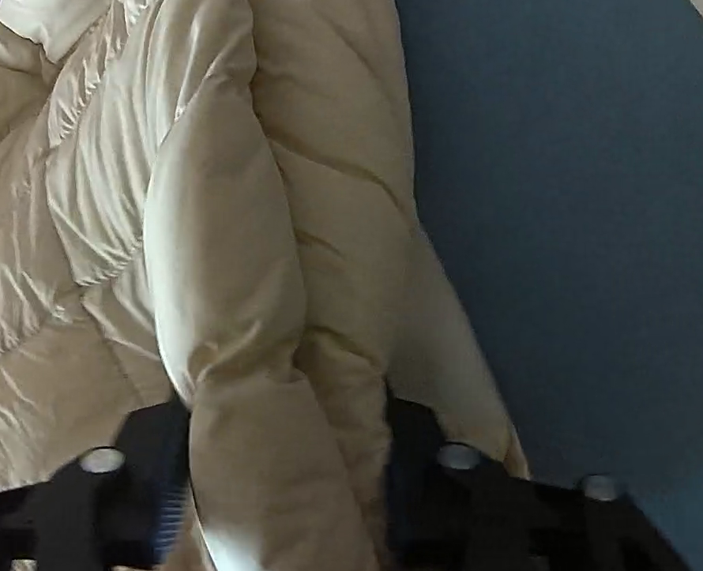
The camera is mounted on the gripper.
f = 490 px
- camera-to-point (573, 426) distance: 9.7 cm
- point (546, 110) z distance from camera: 9.9 cm
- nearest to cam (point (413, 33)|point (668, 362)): point (668, 362)
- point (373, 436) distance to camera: 9.1 cm
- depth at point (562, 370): 9.8 cm
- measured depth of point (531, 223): 10.1 cm
